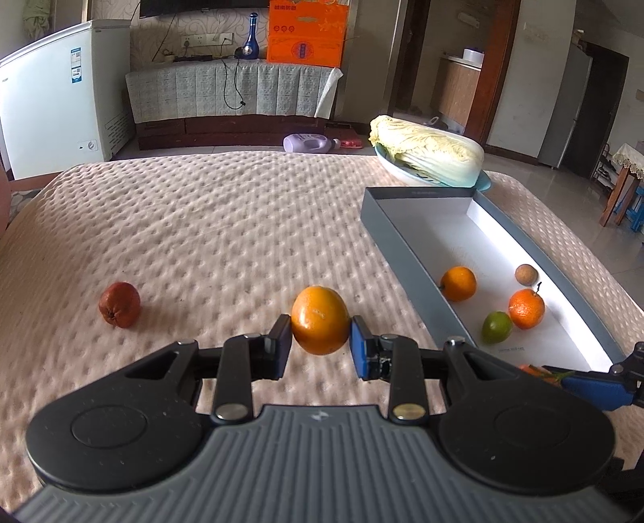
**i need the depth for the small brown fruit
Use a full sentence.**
Measured from the camera, the small brown fruit is 271 millimeters away.

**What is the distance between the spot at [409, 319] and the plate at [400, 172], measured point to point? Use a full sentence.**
Measured in 3D, the distance from the spot at [409, 319] to the plate at [400, 172] is 231 millimeters.

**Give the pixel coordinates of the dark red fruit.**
[120, 304]

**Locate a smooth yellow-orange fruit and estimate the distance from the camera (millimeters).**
[320, 325], 136 millimeters

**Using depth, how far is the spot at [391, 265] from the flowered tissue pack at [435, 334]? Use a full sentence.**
I can't find the flowered tissue pack in this picture.

